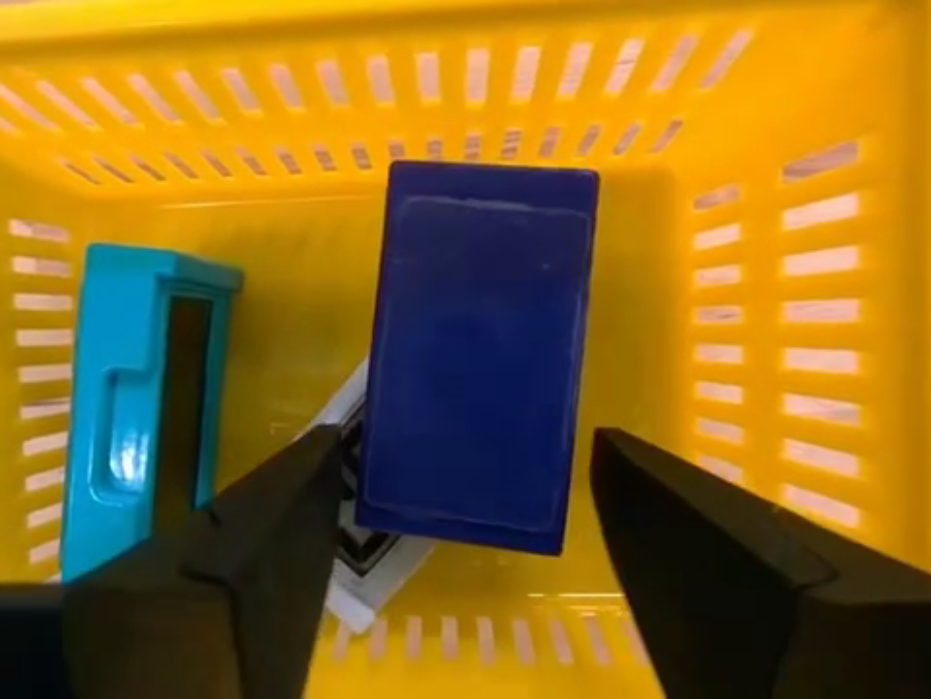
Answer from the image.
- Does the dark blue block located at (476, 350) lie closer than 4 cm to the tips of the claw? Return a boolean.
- true
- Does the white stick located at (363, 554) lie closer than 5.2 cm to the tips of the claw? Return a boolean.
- true
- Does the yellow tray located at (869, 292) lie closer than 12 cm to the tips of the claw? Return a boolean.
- true
